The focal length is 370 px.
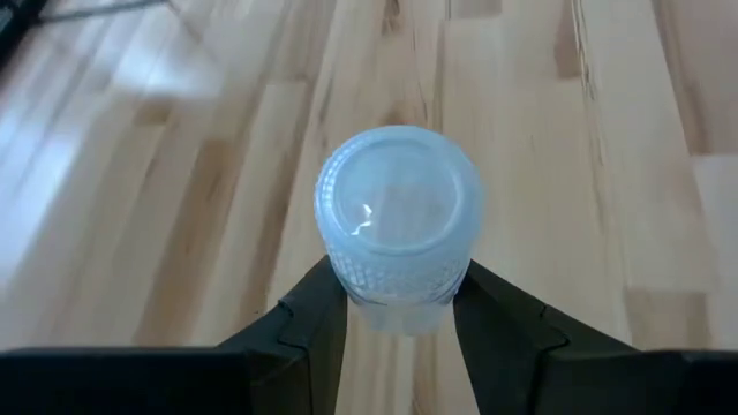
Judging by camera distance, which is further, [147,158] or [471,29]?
[147,158]

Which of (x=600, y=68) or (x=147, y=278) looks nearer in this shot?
(x=600, y=68)

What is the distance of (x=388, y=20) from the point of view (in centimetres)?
28.5

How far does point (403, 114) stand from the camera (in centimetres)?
24.3

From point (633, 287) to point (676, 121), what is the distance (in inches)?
3.75

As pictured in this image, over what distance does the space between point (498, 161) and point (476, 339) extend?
147 mm

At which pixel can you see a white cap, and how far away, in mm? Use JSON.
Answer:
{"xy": [398, 213], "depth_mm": 75}

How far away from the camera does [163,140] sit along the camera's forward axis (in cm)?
29.6

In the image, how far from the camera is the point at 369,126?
0.807 feet

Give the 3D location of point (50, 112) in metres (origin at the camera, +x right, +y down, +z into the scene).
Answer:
(-0.310, -0.095, 0.357)

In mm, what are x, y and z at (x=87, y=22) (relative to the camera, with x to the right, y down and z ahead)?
(-320, -212, 415)

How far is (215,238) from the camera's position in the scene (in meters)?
0.24

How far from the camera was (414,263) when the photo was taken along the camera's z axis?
0.237 feet

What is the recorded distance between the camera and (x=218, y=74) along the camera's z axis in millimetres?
313

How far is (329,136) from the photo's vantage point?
0.25m

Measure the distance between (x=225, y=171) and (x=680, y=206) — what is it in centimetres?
26.7

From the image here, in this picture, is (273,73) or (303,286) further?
(273,73)

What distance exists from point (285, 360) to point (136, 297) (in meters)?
0.24
